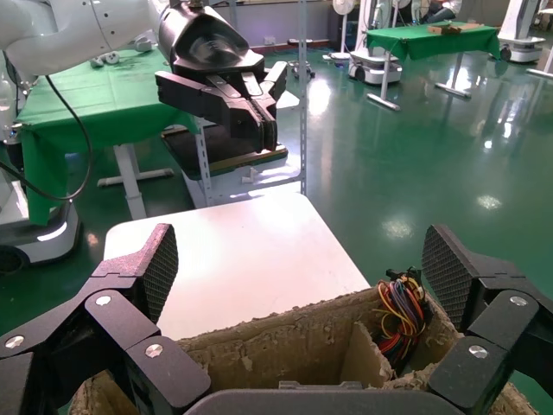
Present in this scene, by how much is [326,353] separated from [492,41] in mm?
4202

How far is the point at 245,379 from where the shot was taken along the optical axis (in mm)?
444

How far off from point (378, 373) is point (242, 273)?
1.649 feet

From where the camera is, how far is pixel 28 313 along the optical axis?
5.182 feet

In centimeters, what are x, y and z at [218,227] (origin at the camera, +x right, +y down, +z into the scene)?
(-15.8, 5.5, 102.1)

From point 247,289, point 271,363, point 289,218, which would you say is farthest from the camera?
point 289,218

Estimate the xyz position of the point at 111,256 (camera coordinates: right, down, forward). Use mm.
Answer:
(-409, 121, 925)

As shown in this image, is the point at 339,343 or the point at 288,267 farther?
the point at 288,267

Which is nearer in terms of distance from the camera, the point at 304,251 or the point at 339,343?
the point at 339,343

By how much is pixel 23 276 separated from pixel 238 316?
152.8 centimetres

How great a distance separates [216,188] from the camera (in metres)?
1.711

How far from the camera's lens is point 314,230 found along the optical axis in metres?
1.014

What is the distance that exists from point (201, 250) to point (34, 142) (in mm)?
709

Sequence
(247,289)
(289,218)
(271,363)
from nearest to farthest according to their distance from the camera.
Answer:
(271,363) < (247,289) < (289,218)

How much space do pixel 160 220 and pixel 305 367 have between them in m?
0.708

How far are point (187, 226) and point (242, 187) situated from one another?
0.710 m

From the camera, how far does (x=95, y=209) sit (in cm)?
226.0

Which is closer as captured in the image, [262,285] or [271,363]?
[271,363]

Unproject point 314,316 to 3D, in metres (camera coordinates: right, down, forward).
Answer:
(0.043, 0.127, 0.437)

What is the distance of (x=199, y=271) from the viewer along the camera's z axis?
34.69 inches

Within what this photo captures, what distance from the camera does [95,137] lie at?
4.181 ft

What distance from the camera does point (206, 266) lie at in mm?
893

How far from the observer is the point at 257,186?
1735 millimetres
